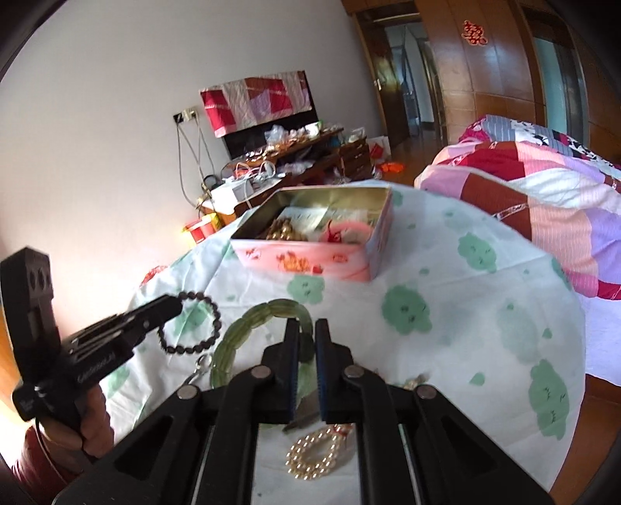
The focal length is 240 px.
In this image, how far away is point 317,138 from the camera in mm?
1459

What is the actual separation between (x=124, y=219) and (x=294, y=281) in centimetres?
143.8

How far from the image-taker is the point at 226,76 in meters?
1.27

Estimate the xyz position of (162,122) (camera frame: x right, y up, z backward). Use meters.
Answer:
(-0.900, 0.908, -1.116)

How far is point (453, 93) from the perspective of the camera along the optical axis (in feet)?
5.91

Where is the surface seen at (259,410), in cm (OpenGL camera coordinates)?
(-1.4, -4.6, -6.5)

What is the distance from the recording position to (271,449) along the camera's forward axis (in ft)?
0.46

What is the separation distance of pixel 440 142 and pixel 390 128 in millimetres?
827

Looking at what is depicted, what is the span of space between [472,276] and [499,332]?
7.4 centimetres

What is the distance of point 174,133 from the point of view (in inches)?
47.28

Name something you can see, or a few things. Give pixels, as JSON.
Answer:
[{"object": "pearl bracelet", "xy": [314, 455]}, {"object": "green jade bangle", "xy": [252, 330]}]

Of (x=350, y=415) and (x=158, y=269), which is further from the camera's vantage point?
(x=158, y=269)

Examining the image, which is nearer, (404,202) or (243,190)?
(404,202)

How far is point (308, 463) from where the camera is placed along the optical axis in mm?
123

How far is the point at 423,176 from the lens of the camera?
1.959 ft

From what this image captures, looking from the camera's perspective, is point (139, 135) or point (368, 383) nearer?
point (368, 383)

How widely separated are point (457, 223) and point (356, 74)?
114.30 inches

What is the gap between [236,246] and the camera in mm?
321
